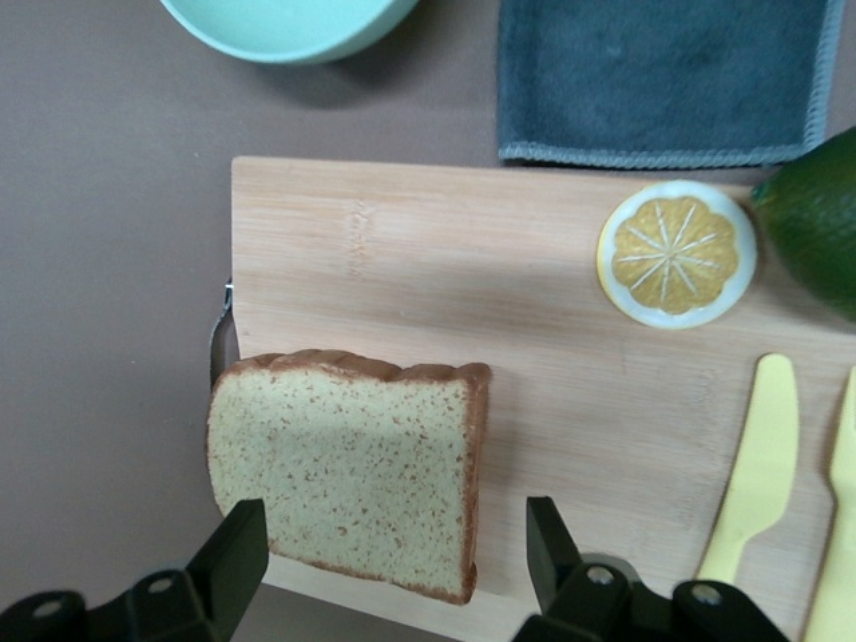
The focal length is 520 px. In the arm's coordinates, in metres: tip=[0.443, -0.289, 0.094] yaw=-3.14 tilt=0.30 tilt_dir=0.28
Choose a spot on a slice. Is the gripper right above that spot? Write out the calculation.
Slice: pixel (357, 448)
Spot straight below the gripper: (449, 428)
Gap right in the picture ~ -0.045 m
Gap up in the picture ~ -0.016 m
Picture right, in the arm's axes = (cos(yaw), sin(yaw)) = (cos(-3.14), sin(-3.14)) = (-1.000, -0.002)
Picture up, in the arm's axes = (-sin(yaw), cos(yaw)) = (0.002, -1.000)
Move = gap right * picture right + gap up * picture up = -0.045 * (-1.000, -0.002) + (-0.016) * (0.002, -1.000) = (0.045, 0.016) m
New position = tip + move = (0.443, -0.289) + (0.045, 0.016) = (0.488, -0.273) m
Distance to move = sqrt(0.045**2 + 0.016**2) = 0.048 m
Lined up (within 0.02 m)? 0.048 >= 0.02, so no
